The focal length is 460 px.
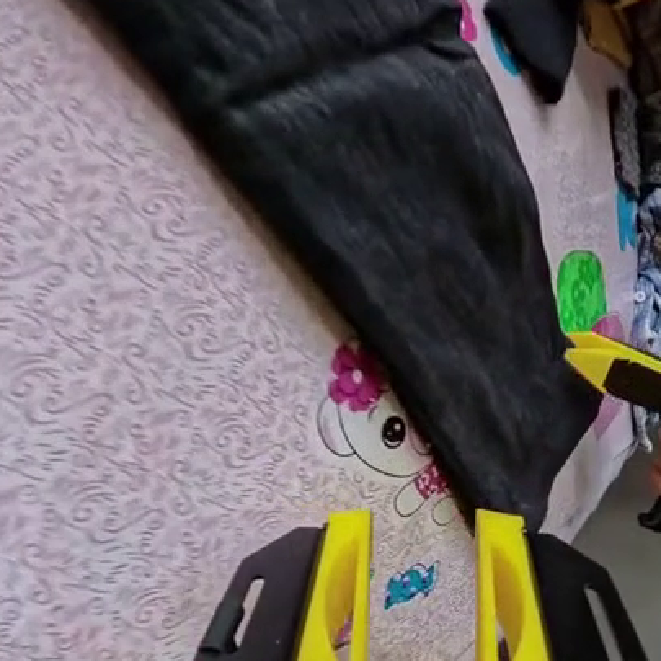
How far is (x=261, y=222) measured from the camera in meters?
0.157

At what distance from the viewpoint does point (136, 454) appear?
0.124 metres

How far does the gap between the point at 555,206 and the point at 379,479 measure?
23.7 cm

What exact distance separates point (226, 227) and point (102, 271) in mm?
40

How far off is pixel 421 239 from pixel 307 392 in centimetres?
8.3

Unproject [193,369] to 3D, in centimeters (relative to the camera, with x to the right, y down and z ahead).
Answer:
(-4.1, 1.0, 13.8)

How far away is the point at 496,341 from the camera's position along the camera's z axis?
231 millimetres

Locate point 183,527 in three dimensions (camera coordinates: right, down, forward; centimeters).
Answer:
(-4.6, 5.6, 12.8)

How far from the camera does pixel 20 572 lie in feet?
0.315

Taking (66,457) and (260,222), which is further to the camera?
(260,222)

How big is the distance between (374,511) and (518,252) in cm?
15.7

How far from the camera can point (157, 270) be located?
133mm

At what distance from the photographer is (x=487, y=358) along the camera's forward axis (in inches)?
8.88

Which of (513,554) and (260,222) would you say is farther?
(260,222)

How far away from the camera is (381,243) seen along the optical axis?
0.597ft

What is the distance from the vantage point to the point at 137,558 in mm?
118

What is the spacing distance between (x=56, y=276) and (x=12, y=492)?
0.055m

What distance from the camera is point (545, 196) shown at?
296mm

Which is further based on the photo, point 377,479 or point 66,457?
point 377,479

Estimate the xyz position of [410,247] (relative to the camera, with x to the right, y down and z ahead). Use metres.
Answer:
(0.031, -0.035, 0.193)

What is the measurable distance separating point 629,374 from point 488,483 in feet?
0.433
